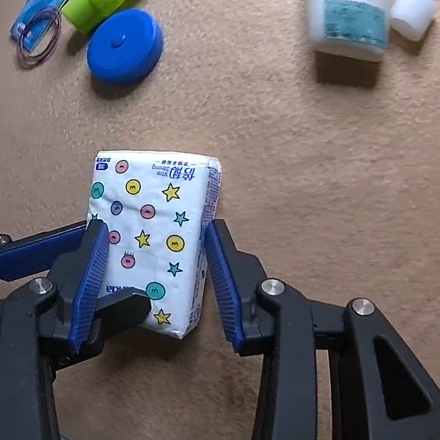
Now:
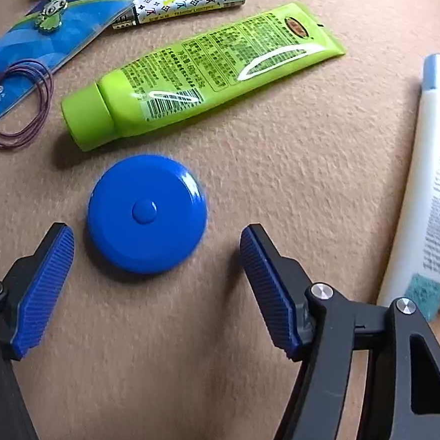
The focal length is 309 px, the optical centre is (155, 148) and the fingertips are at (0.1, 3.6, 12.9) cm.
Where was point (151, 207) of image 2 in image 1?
[122, 36]
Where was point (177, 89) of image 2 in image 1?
out of view
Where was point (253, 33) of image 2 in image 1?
out of view
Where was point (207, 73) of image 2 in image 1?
out of view
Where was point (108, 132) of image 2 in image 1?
[92, 14]
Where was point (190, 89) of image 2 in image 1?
out of view
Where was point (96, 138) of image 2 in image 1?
[87, 20]
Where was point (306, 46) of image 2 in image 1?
out of view
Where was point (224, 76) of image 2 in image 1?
out of view
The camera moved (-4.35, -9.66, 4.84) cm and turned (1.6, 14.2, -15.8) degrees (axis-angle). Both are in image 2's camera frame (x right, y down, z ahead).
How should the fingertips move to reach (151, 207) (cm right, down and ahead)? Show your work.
Match in image 1: (122, 36)
Lens distortion: small
With the camera's turn undone = (122, 36) rotated by (-1.6, -14.2, 15.8) degrees = (75, 25)
Parallax in y = 25 - 207 = -182 px
Pixels from centre = 25 - 148 = -123 px
Depth = (focal length × move down - pixels from centre × move ahead) / parallax = (309 × (-9.66) - (-123) × 4.84) / (-182) = (-2984.94 - (-595.32)) / (-182) = -2389.62 / (-182) = 13.1 cm
Right of the camera = (x - centre x) × depth / focal length = (151 - 155) × 13.1 / 309 = -0.2 cm
Down from the camera = (y - centre y) × depth / focal length = (207 - 148) × 13.1 / 309 = 2.5 cm
From the fingertips = (right, down, depth) - fingertips = (-0.2, 2.5, 13.1) - (0.1, 3.6, 12.9) = (-0.3, -1.1, 0.2) cm
Between the fingers? maybe
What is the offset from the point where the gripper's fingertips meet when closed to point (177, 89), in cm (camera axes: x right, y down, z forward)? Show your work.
Match in image 1: out of view, so can't triangulate
Depth ≈ 13.9 cm
Right of the camera = (x - centre x) × depth / focal length = (177 - 155) × 13.9 / 309 = 1.0 cm
Down from the camera = (y - centre y) × depth / focal length = (89 - 148) × 13.9 / 309 = -2.7 cm
From the fingertips = (right, down, depth) - fingertips = (1.0, -2.7, 13.9) - (0.1, 3.6, 12.9) = (0.9, -6.3, 1.0) cm
Between the fingers? no
